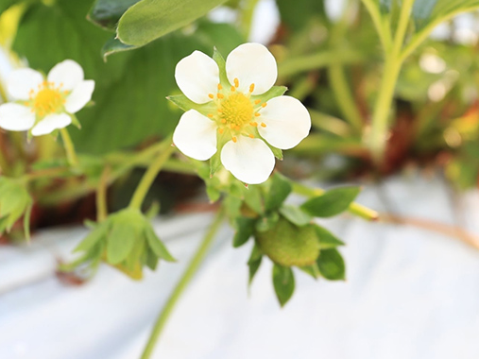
[INFO] less depth (the unripe green strawberry seen at [289, 244] vs the green stem seen at [384, 108]): unripe green strawberry
[INFO] the hairy stem seen at [150, 175] camera depth (cm): 15.9
